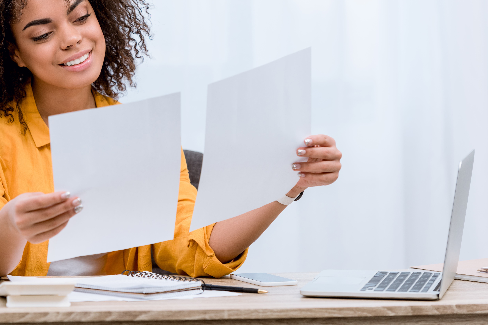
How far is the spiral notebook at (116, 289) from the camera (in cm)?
322.2
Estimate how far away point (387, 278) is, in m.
3.246
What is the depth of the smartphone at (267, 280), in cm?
335.5
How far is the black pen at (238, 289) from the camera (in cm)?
325.9
